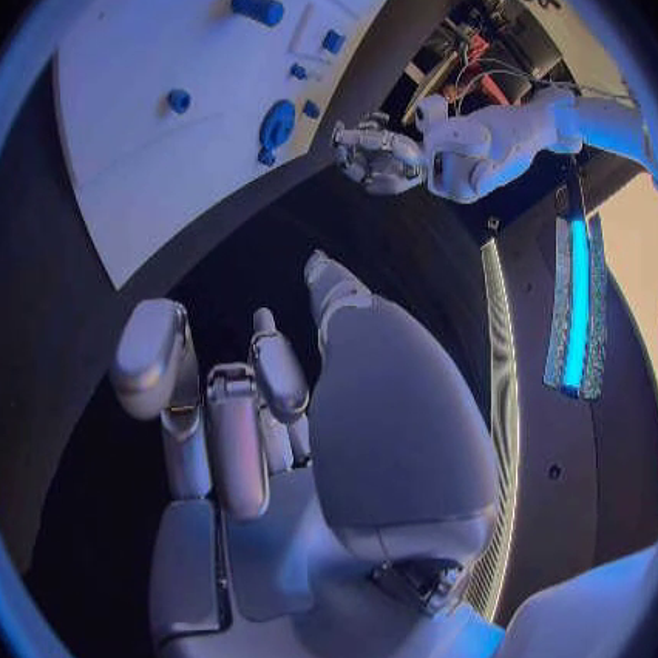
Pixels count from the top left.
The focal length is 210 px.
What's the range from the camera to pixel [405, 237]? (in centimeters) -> Pixel [405, 237] sits about 124.9 cm away.
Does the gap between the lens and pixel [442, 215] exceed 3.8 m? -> No
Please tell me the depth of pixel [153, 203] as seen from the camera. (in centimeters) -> About 14.3 cm from the camera.
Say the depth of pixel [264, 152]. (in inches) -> 9.9 in from the camera.
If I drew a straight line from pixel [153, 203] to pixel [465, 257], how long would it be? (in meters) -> Straight line: 2.301 m.
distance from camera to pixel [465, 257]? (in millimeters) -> 1793 mm, roughly.
